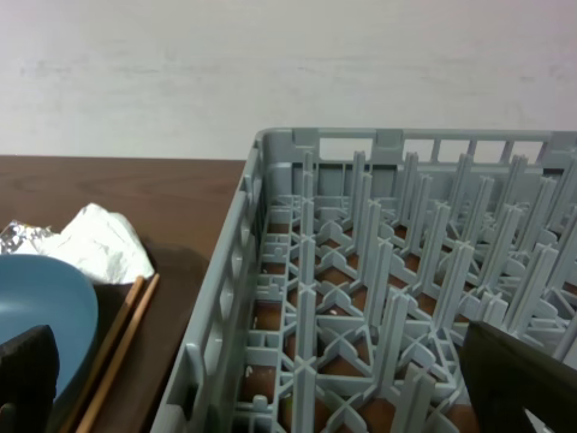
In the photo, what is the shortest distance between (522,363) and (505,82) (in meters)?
0.57

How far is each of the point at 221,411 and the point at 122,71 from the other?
52.4cm

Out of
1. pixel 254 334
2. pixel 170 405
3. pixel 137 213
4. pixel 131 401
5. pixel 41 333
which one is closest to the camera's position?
pixel 41 333

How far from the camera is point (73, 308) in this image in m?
0.30

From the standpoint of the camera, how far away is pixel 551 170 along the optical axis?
1.481 feet

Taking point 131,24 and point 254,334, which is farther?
point 131,24

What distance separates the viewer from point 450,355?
3.85 inches

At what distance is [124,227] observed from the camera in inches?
14.93

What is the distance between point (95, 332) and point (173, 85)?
0.42 meters

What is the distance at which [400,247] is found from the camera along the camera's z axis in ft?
1.34

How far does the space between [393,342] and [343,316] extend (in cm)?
6.1

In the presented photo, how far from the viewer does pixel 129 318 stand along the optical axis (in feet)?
1.07

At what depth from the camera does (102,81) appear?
0.58 m

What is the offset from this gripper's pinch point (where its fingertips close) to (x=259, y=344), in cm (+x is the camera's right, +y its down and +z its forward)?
(-1.6, 6.3, 20.3)

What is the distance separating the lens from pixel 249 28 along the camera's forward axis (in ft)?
1.74

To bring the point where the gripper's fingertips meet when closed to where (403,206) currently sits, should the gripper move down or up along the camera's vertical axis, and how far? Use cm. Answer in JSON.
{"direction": "up", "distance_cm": 4.6}

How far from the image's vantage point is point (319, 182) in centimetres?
48.3

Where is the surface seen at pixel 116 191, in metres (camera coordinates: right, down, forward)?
(-0.243, -0.035, 0.534)

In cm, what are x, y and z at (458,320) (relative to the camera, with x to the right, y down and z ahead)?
(13.5, 8.3, 31.9)

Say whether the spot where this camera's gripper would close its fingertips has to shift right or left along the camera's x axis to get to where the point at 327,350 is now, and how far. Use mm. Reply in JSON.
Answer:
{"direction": "right", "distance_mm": 34}

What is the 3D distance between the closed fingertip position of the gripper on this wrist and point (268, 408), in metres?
0.17

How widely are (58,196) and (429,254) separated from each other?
477 mm

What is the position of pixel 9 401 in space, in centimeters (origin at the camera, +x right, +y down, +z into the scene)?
(-5.2, 3.4, 6.8)

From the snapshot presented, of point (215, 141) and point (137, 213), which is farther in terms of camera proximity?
point (215, 141)

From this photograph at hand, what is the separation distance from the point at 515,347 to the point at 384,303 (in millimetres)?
226

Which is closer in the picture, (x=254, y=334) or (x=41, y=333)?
(x=41, y=333)

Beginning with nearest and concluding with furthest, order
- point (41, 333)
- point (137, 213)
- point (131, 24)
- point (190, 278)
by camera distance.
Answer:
1. point (41, 333)
2. point (190, 278)
3. point (137, 213)
4. point (131, 24)
